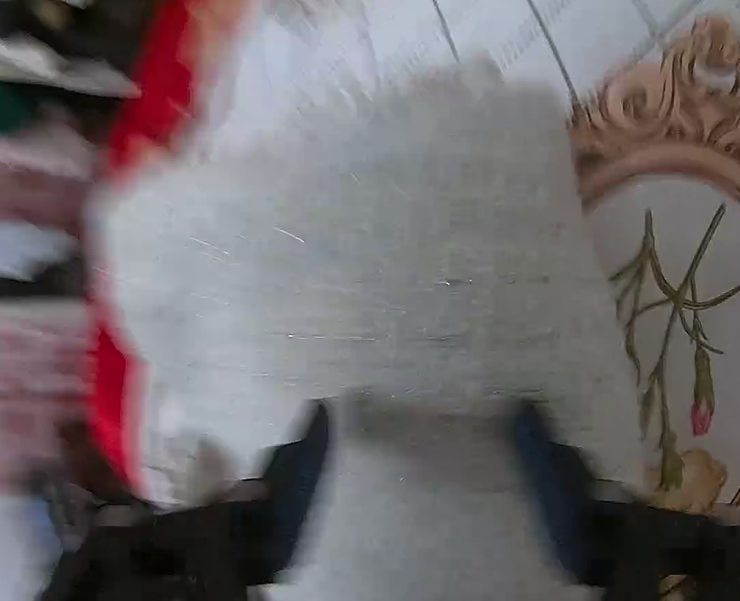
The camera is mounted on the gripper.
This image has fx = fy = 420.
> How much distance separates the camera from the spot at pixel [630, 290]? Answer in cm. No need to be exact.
9 cm.
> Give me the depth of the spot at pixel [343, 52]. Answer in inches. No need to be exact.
6 in.
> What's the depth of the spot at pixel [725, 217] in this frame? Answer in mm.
71 mm.
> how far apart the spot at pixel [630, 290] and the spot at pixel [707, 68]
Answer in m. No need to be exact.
0.06 m.
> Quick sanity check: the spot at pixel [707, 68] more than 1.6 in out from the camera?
Yes.
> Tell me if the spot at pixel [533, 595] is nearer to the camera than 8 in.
Yes.
